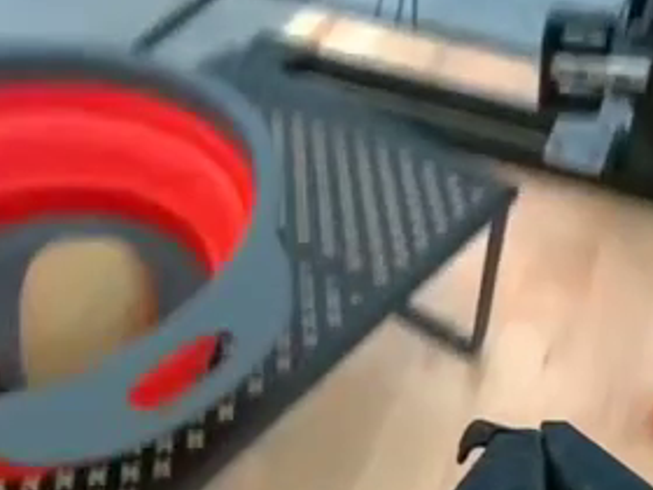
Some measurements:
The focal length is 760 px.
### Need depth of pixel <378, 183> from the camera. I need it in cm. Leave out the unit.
41

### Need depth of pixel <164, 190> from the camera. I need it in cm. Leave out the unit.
35

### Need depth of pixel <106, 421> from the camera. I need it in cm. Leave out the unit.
20

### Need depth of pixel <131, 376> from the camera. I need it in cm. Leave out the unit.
21

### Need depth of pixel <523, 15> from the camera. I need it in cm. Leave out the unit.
271

